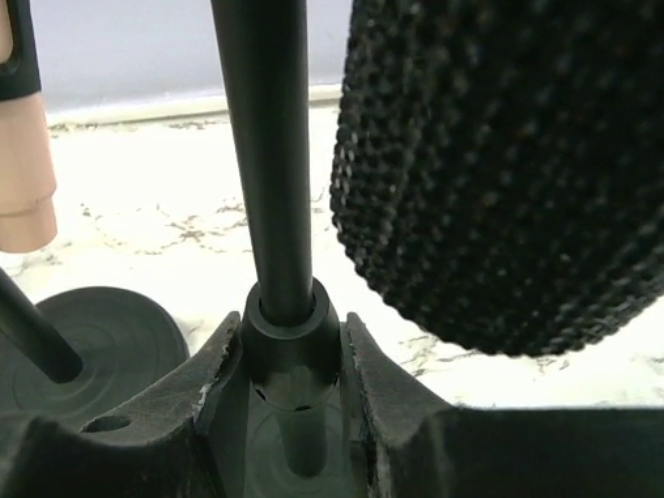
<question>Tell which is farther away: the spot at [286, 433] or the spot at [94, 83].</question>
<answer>spot at [94, 83]</answer>
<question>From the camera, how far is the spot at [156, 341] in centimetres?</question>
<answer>26.2</answer>
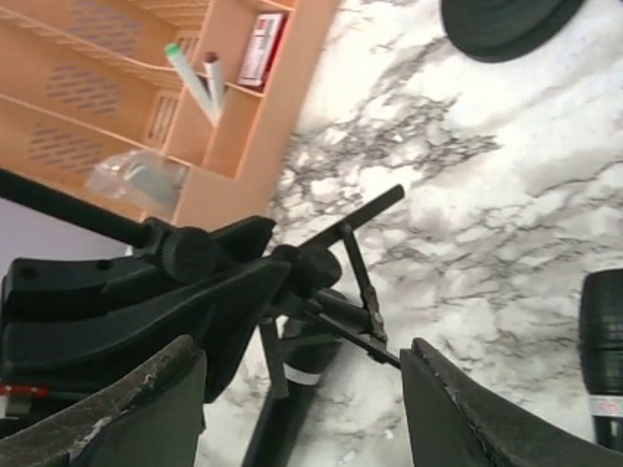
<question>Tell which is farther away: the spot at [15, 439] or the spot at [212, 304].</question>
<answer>spot at [212, 304]</answer>
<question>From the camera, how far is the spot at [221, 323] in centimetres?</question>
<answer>26.2</answer>
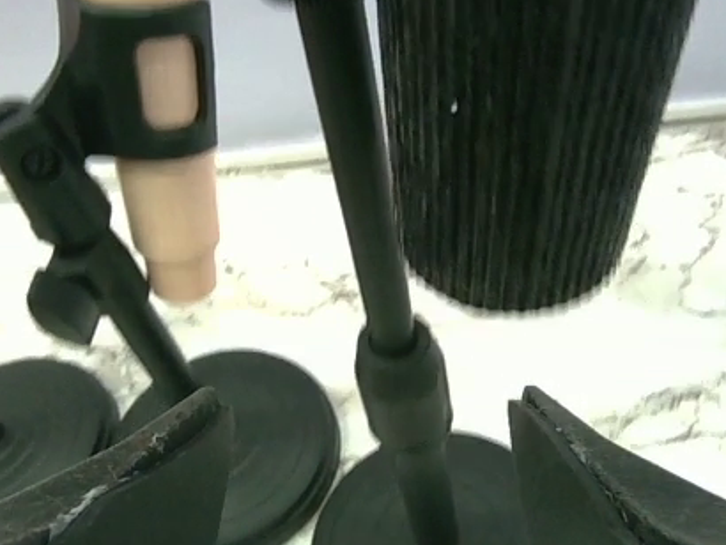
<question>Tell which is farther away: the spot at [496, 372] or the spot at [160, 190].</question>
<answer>spot at [496, 372]</answer>
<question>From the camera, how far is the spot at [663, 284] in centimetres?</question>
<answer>36.1</answer>
